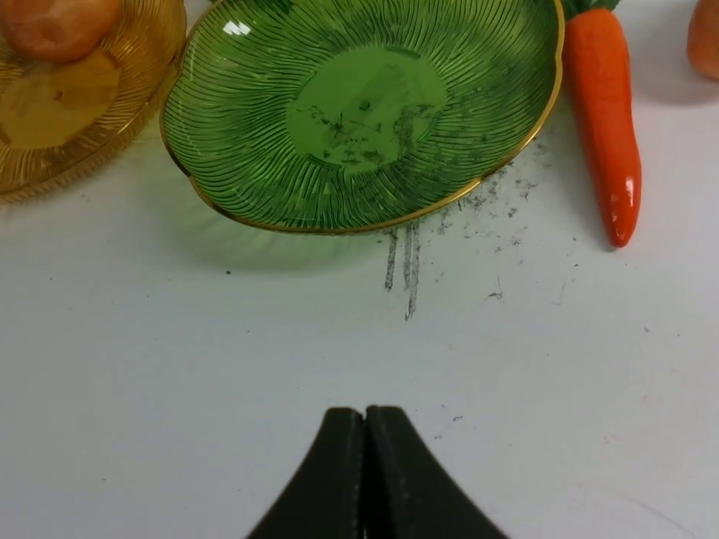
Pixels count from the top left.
Operator: Estimate how far from the lens the spot at (270, 182) is.
Robot: It's about 42.9cm away.
Operator: From where the camera sits, does the spot at (45, 64) lie nearer than the spot at (484, 507)? True or false?
Robot: false
Operator: Can you see whether the spot at (371, 302) or the spot at (340, 31) is farther from the camera?
Robot: My answer is the spot at (340, 31).
Operator: Is the spot at (162, 236) less than 99cm away from where the picture was taken? True or false?
Robot: true
Operator: The spot at (270, 182) is how far from the spot at (371, 302)?
Robot: ~10.8cm
Operator: How much distance separates the camera from the spot at (377, 52)?
Robot: Around 47.6cm.
